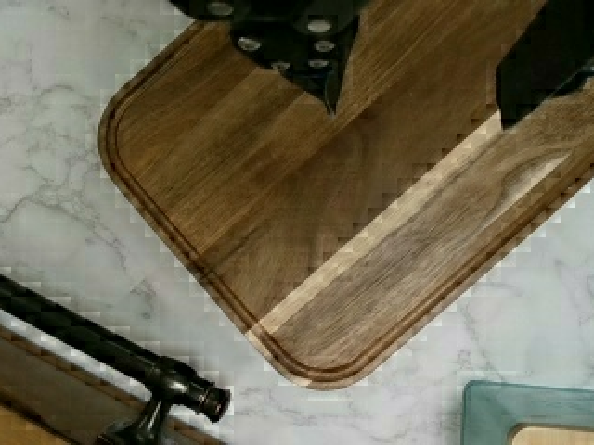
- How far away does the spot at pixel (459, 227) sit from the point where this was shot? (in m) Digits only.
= 0.458
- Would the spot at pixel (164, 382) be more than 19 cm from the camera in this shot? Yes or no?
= yes
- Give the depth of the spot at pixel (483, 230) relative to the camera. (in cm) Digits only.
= 45.7
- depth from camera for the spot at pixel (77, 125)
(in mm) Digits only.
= 498
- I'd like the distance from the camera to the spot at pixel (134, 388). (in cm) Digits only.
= 47.6
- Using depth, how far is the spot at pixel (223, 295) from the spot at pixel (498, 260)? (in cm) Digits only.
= 22.4
